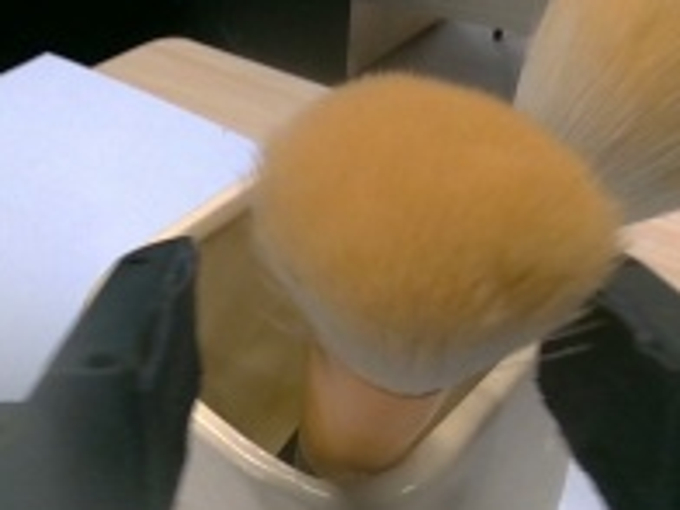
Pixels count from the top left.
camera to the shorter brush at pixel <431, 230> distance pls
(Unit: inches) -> It's roughly 2.3 in from the lens.
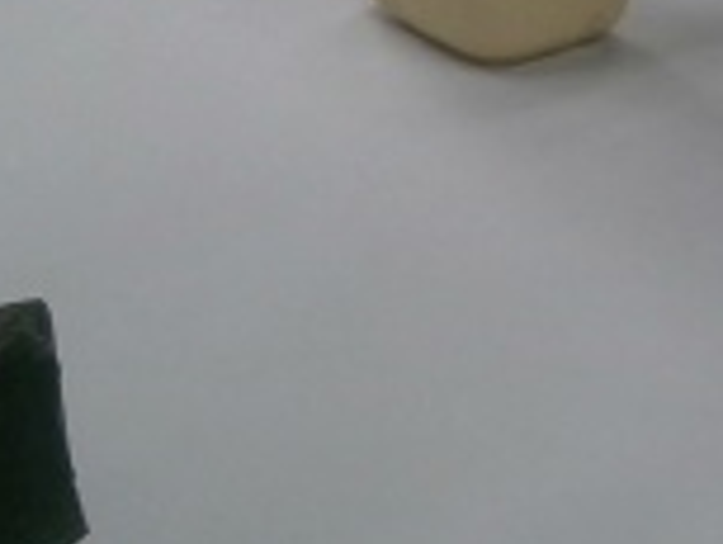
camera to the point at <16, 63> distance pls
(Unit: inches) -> It's roughly 13.7 in from the lens.
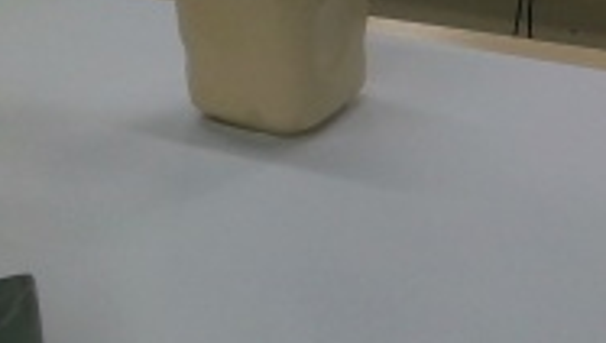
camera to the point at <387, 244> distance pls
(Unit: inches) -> It's roughly 11.1 in from the lens.
